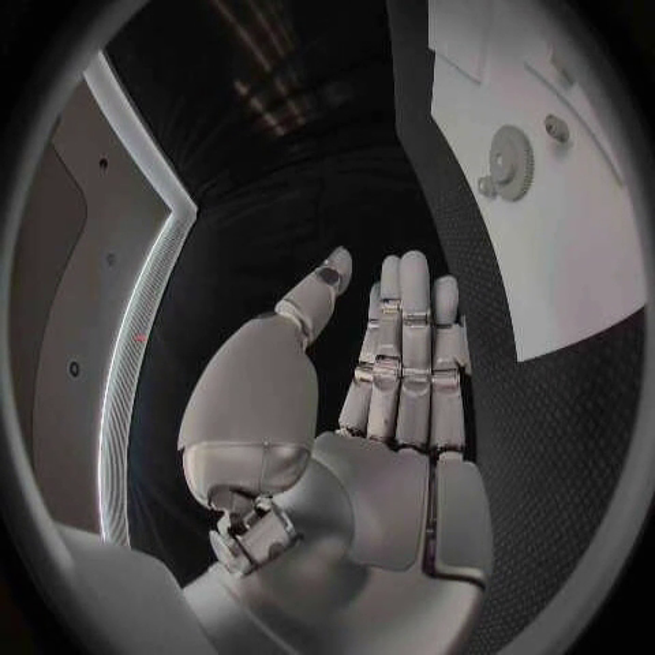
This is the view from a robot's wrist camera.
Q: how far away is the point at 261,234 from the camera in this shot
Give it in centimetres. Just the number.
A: 98.4
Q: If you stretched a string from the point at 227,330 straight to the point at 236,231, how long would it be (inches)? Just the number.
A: 22.4
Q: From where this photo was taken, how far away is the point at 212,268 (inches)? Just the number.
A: 41.9
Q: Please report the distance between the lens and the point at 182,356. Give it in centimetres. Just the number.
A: 95.3
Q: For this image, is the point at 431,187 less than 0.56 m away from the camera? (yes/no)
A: yes
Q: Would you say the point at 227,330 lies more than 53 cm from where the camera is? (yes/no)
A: yes
